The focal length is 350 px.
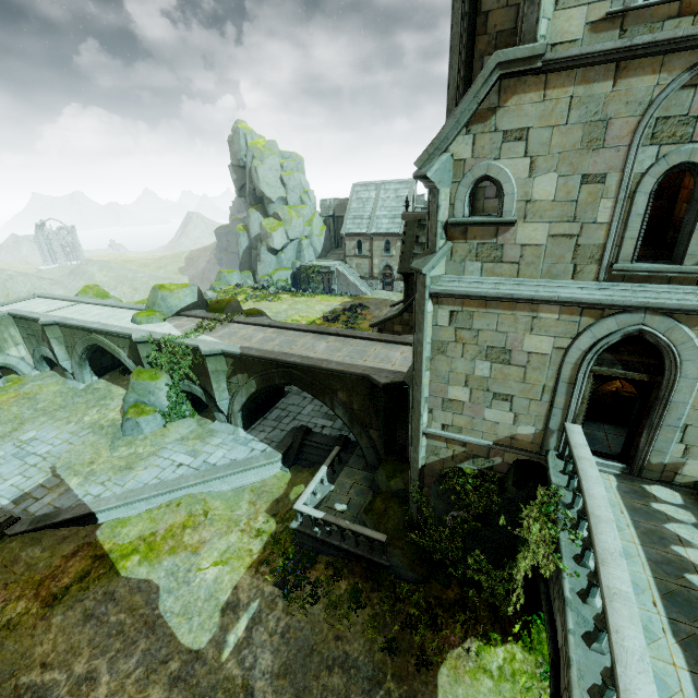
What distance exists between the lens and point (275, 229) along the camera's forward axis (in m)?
47.2

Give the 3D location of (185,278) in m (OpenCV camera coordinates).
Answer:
(-34.95, -15.08, 74.81)

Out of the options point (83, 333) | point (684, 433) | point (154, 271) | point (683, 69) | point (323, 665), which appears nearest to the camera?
point (683, 69)

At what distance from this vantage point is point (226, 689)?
10281 mm

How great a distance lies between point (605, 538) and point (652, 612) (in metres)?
1.79

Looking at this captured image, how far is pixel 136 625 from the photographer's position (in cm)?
1191

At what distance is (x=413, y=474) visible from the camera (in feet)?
39.5

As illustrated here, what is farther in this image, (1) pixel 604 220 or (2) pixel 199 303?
(2) pixel 199 303

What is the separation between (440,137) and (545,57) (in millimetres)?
2198

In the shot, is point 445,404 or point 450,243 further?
point 445,404

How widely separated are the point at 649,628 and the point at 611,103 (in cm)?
912

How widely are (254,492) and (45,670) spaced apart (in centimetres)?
822

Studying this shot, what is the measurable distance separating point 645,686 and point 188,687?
1213cm

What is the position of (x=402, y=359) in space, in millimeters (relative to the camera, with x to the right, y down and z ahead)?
(2399, 460, 15508)

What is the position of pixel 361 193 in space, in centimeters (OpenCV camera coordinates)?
(167, -2071, 4650)

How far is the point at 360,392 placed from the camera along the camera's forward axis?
14727mm

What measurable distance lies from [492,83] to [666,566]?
32.2 feet

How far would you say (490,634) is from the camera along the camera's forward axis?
10.3 meters

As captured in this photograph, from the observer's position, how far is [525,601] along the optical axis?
10.8 m

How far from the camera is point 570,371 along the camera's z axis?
8508 millimetres

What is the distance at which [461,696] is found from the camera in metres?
9.54

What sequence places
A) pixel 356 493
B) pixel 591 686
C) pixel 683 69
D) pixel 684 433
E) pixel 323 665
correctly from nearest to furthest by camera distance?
pixel 591 686, pixel 683 69, pixel 684 433, pixel 323 665, pixel 356 493

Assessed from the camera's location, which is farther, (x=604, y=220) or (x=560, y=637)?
(x=604, y=220)
